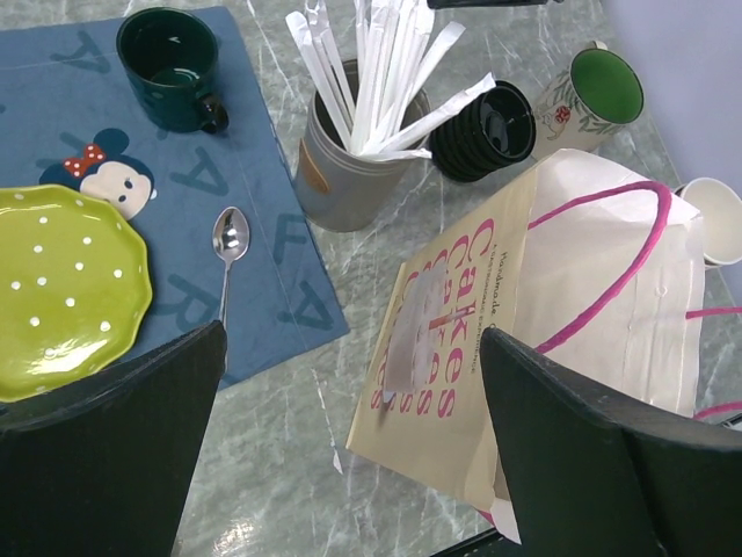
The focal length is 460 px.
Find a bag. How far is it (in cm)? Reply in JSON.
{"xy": [565, 238], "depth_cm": 35.3}
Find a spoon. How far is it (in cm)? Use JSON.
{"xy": [230, 238], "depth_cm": 46.1}
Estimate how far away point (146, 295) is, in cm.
42.2
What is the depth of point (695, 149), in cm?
68.3
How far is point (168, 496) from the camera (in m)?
0.11
